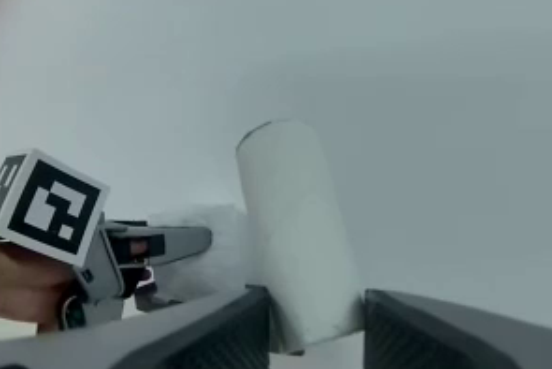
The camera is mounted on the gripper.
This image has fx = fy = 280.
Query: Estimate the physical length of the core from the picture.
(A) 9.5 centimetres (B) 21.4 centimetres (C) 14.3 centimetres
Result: (A) 9.5 centimetres
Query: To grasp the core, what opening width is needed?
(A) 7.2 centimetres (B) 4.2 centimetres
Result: (B) 4.2 centimetres
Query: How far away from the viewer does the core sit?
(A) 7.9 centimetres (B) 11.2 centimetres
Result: (B) 11.2 centimetres
